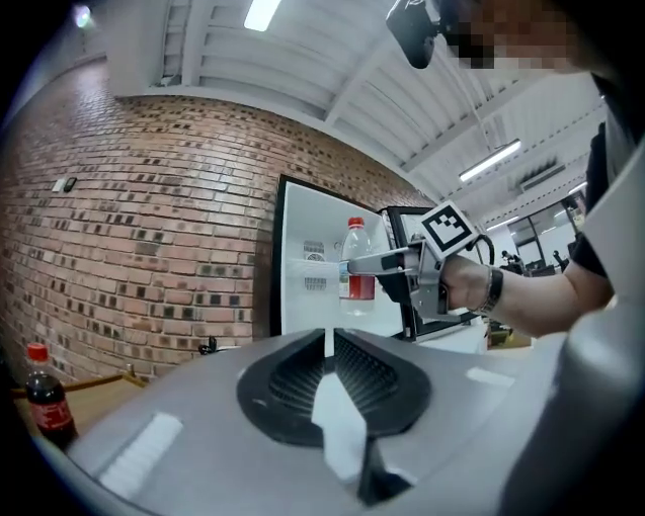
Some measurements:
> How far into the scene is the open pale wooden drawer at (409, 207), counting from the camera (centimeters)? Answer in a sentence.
I can't tell, because I don't see any open pale wooden drawer.
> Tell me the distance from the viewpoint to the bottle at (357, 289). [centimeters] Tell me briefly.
Looks like 23.7 centimetres.
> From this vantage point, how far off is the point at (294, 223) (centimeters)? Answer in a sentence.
I'd say 51.8 centimetres.
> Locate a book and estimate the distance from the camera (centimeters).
I can't spot any book.
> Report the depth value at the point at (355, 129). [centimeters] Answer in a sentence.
The camera is 154.7 centimetres from the point at (355, 129).
